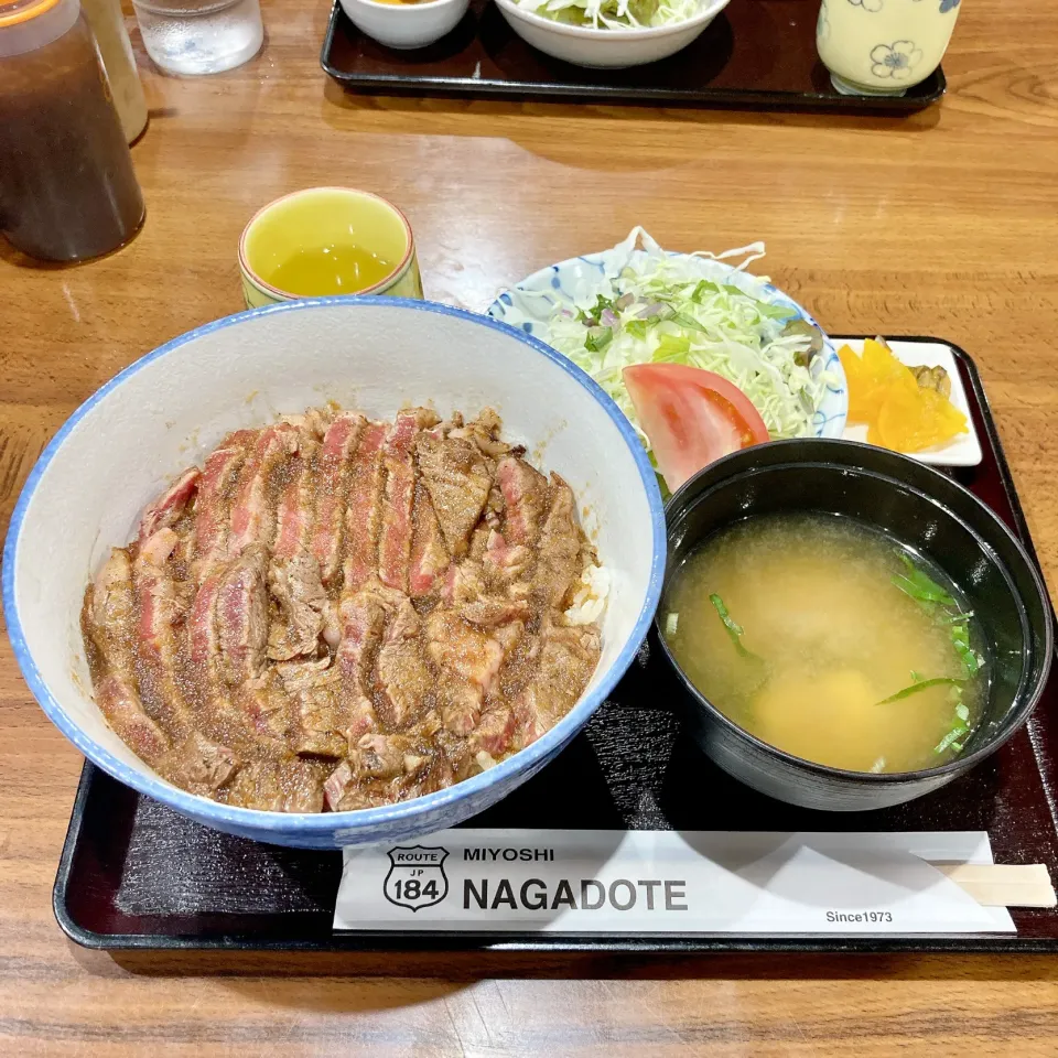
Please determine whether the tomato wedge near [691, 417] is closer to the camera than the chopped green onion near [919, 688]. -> No.
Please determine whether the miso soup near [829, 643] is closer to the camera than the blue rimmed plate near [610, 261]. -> Yes.
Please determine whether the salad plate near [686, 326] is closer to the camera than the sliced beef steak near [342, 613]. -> No.
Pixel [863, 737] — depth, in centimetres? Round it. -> 37
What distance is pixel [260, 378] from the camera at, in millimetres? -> 399
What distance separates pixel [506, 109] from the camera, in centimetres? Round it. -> 59
